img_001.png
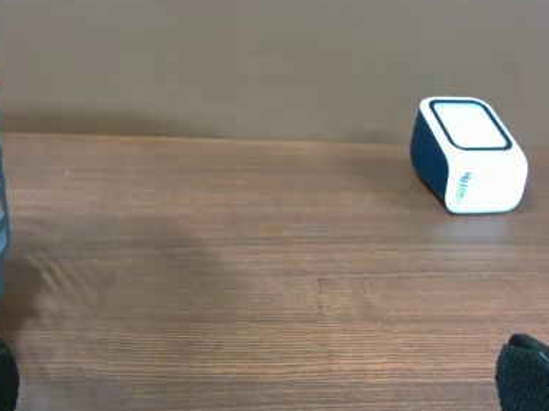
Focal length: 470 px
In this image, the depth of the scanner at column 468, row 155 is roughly 47 cm.
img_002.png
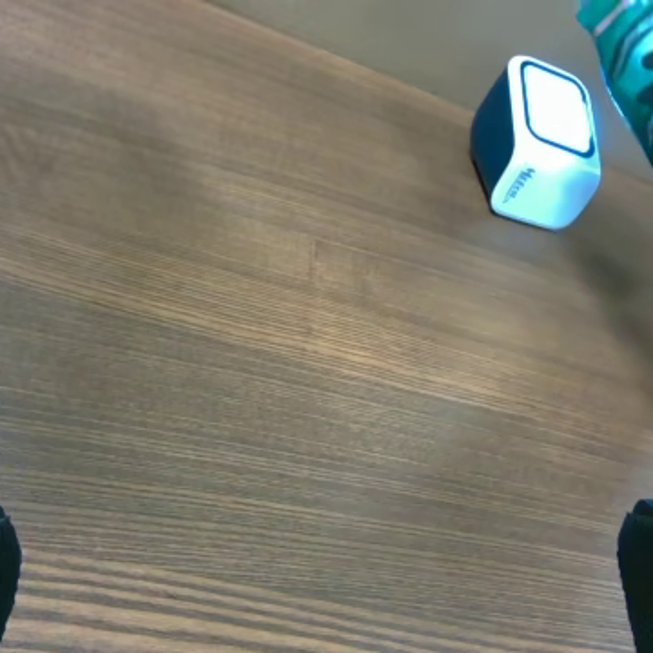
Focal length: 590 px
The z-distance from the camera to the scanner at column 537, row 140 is 46 cm.
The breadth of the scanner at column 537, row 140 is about 10 cm.
